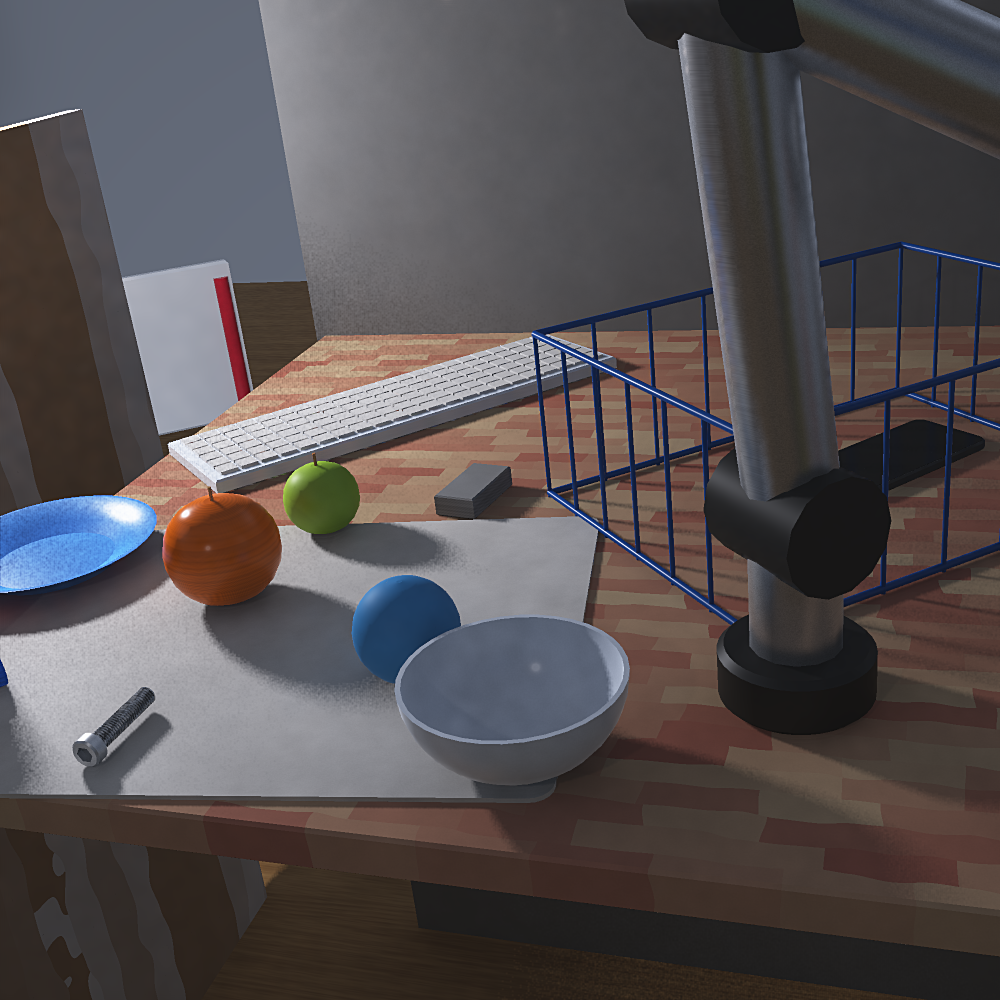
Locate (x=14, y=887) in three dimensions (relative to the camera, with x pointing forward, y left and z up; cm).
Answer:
(140.9, 55.3, -44.1)

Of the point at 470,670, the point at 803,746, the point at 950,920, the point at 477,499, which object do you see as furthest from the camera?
the point at 477,499

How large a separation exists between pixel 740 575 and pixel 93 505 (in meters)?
0.540

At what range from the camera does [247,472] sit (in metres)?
1.084

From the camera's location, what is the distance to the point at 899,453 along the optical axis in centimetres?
98.6

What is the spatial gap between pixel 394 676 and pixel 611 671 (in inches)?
5.27

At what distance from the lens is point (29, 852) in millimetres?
1432

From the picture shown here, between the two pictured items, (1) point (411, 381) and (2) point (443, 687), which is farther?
(1) point (411, 381)

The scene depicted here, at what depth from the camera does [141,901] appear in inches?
65.01

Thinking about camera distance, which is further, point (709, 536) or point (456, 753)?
point (709, 536)

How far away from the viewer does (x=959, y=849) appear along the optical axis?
23.02 inches

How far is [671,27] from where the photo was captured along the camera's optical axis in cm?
54.9

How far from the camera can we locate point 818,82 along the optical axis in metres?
1.221

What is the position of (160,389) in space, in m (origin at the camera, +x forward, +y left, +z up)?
(2.427, 0.666, 0.217)

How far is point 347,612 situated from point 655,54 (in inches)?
28.09

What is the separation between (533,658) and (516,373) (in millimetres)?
564

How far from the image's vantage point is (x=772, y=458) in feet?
2.055

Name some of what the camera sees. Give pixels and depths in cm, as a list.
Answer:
- plate (68, 541): 100.4 cm
- block (473, 491): 98.2 cm
